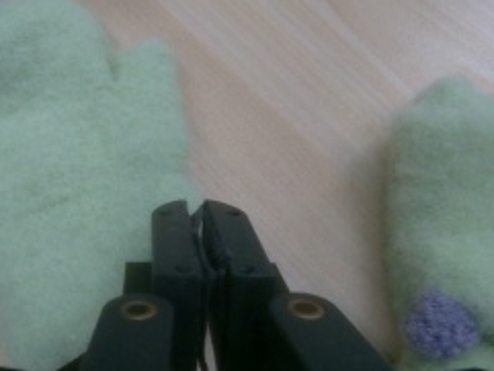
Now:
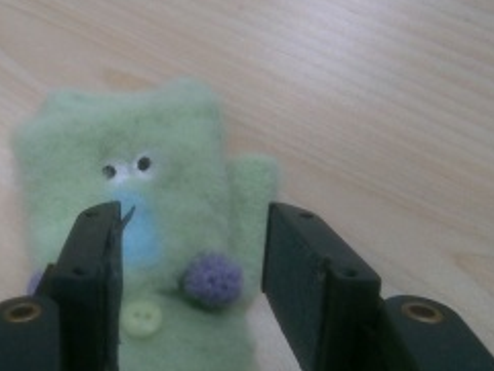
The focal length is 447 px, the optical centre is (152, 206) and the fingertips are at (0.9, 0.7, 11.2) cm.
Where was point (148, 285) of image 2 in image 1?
out of view
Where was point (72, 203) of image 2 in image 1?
[476, 220]
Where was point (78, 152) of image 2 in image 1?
out of view
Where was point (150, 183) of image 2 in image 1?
out of view
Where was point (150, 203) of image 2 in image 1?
out of view
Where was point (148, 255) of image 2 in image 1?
out of view
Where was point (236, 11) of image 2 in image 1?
out of view
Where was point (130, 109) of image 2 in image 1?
out of view
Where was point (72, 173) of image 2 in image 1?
[483, 184]
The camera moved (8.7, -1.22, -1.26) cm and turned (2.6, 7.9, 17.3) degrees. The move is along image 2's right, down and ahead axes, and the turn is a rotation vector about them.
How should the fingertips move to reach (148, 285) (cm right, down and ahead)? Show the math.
Same point in image 1: out of view, so can't triangulate
Depth ≈ 12.5 cm
Right of the camera = (x - centre x) × depth / focal length = (148 - 152) × 12.5 / 447 = -0.1 cm
Down from the camera = (y - centre y) × depth / focal length = (285 - 206) × 12.5 / 447 = 2.2 cm
Offset = (right, down, depth) - fingertips = (-0.1, 2.2, 12.5) - (0.9, 0.7, 11.2) = (-1.0, 1.5, 1.3) cm
Is that point where the fingertips would close? no
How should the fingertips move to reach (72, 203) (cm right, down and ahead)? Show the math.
Same point in image 1: (476, 220)
Lens distortion: small
With the camera's turn undone = (476, 220) rotated by (-2.6, -7.9, -17.3) degrees = (384, 158)
Parallax in x = 384 - 72 = 312 px
Pixels from centre = 384 - 152 = 232 px
Depth = (focal length × move right - pixels from centre × move ahead) / parallax = (447 × 8.7 - 232 × (-1.26)) / 312 = (3888.9 - (-292.32)) / 312 = 4181.22 / 312 = 13.4 cm
Right of the camera = (x - centre x) × depth / focal length = (72 - 152) × 13.4 / 447 = -2.4 cm
Down from the camera = (y - centre y) × depth / focal length = (203 - 206) × 13.4 / 447 = -0.1 cm
Offset = (right, down, depth) - fingertips = (-2.4, -0.1, 13.4) - (0.9, 0.7, 11.2) = (-3.3, -0.8, 2.2) cm
Is that point where the fingertips would close? no
